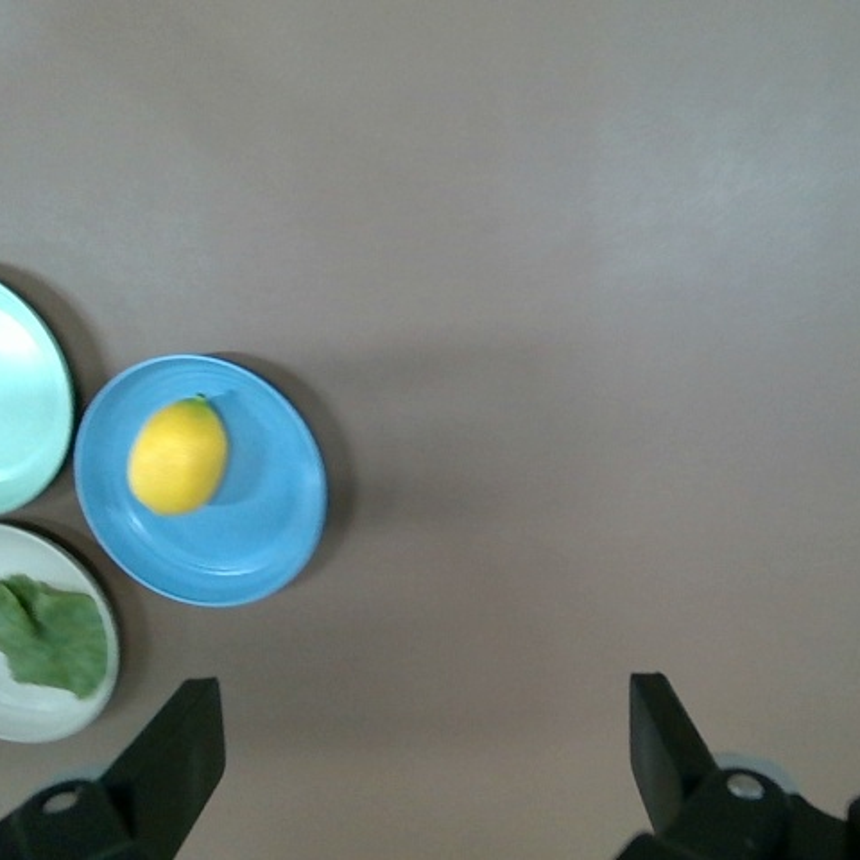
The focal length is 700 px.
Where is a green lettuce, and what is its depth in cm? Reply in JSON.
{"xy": [49, 635], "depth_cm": 58.5}
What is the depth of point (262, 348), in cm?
51.7
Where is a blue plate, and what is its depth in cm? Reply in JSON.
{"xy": [228, 554], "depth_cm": 54.6}
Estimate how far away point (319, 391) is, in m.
0.52
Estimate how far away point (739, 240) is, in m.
0.46
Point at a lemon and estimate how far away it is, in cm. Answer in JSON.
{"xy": [176, 464], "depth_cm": 48.2}
